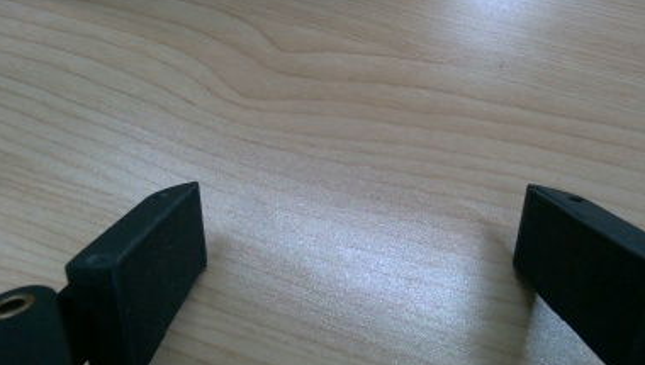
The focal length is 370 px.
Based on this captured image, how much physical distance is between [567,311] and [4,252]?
17.8 centimetres

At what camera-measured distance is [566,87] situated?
6.38 inches

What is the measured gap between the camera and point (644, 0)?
18.6cm

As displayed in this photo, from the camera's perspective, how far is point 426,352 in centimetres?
11.8

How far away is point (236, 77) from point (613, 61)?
0.17 meters

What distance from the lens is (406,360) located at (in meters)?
0.12

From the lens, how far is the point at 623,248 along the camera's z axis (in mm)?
68

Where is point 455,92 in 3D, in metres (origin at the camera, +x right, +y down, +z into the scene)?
(0.059, -0.040, 0.162)

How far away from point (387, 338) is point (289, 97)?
103 mm

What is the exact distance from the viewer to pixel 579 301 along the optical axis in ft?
0.26

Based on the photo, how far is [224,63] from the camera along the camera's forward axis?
0.566 ft

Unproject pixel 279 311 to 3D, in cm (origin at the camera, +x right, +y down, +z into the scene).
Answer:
(-1.5, 4.4, 12.7)

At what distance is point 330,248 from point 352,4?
126 mm

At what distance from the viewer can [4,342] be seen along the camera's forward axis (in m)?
0.05

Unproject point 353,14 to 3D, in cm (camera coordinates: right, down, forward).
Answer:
(1.6, -8.4, 18.3)

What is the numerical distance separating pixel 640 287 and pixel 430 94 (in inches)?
4.44

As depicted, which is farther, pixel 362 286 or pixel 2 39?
pixel 2 39

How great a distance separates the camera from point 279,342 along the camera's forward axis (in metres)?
0.12

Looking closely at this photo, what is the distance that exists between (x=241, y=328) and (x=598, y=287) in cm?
10.1
